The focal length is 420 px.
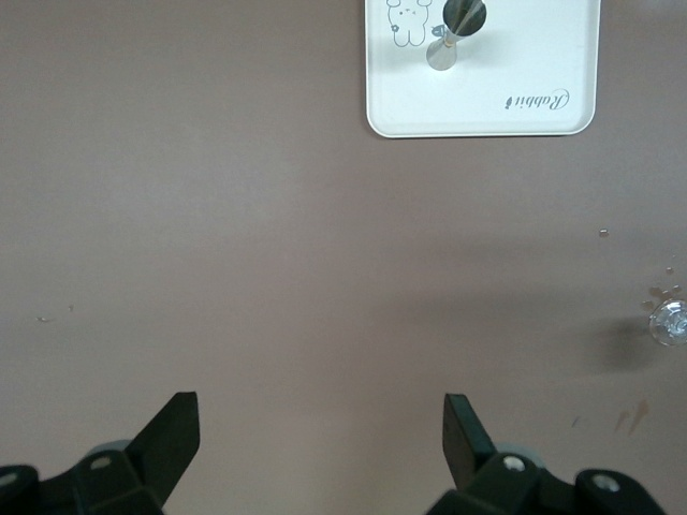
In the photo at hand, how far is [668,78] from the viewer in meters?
0.563

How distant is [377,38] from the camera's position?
55.7cm

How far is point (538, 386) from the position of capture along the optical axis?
24.33 inches

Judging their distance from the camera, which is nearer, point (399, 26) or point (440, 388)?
point (399, 26)

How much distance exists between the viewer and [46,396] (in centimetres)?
62.4

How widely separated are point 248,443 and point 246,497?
0.294ft

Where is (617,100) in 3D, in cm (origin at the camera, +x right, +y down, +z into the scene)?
(37.2, -22.3, 56.7)

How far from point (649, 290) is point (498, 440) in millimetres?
313

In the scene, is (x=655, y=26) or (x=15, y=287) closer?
(x=655, y=26)

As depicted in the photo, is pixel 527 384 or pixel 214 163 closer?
pixel 214 163

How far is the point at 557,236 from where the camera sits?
0.591 metres

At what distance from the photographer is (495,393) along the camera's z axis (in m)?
0.619

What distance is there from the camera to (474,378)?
2.023 ft

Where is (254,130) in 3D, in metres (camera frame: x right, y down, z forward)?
(-0.127, -0.183, 0.575)

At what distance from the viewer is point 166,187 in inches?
23.02

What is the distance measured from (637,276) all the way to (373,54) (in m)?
0.491

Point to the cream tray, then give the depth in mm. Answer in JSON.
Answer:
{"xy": [516, 65], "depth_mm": 560}

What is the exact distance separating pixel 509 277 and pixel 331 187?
0.286m
